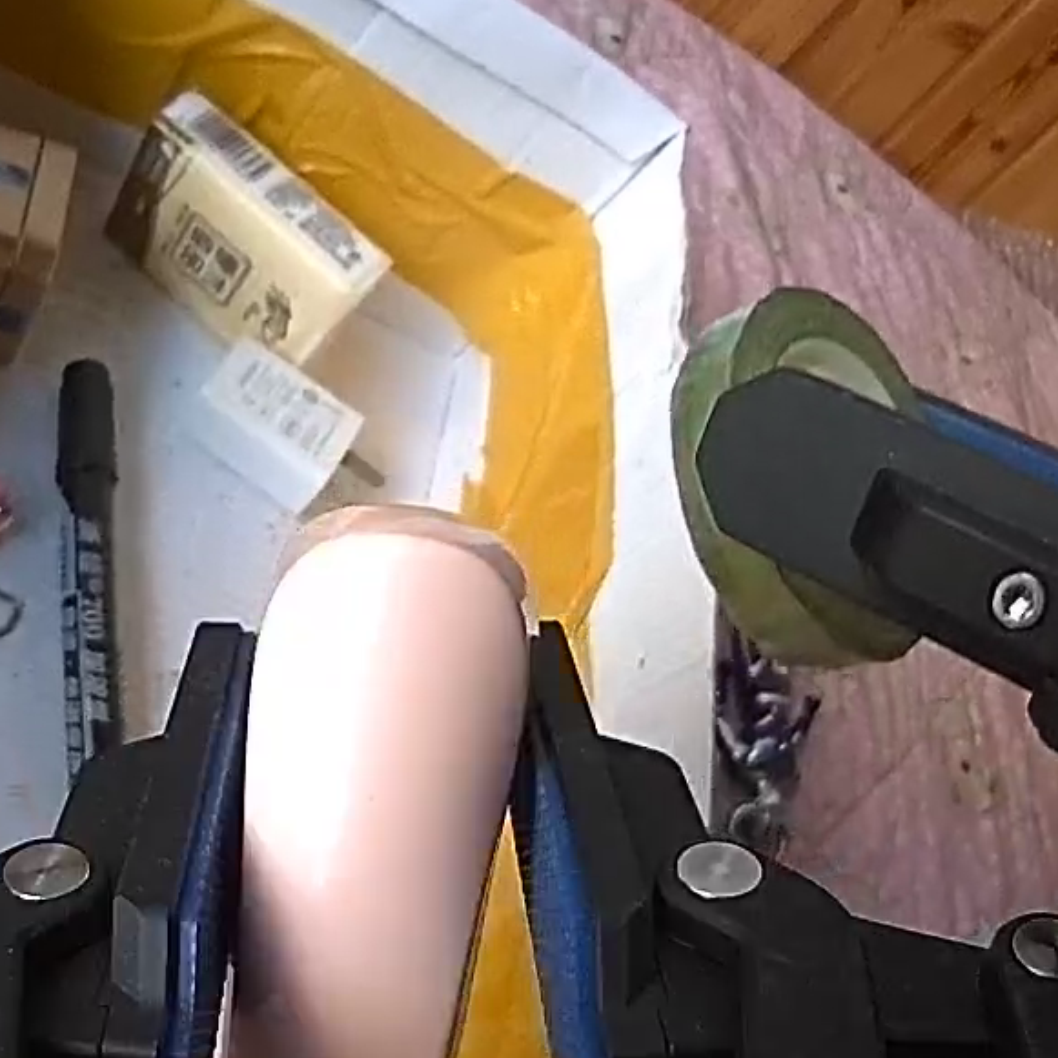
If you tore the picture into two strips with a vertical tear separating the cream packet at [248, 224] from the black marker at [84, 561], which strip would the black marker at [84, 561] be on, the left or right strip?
left

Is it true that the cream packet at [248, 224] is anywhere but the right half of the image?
yes

